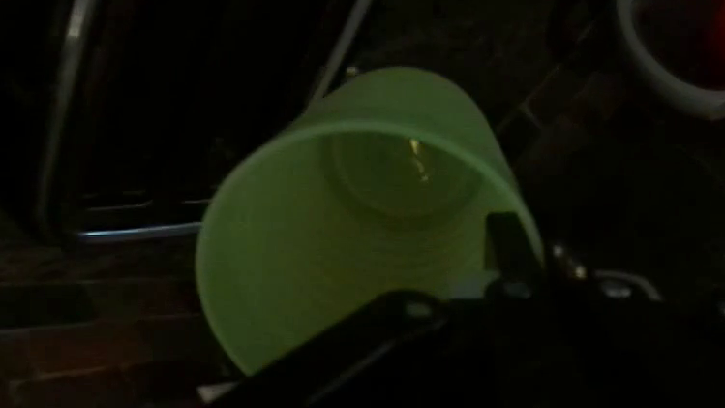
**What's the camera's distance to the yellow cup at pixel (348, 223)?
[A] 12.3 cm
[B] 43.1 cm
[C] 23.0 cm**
C

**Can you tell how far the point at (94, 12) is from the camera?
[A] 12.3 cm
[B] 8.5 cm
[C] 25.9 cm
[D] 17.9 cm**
C

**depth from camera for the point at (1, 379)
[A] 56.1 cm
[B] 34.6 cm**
A

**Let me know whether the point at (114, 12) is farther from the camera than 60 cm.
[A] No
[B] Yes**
A

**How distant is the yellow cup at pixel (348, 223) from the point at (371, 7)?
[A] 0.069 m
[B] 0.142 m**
B

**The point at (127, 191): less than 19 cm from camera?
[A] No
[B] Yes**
A

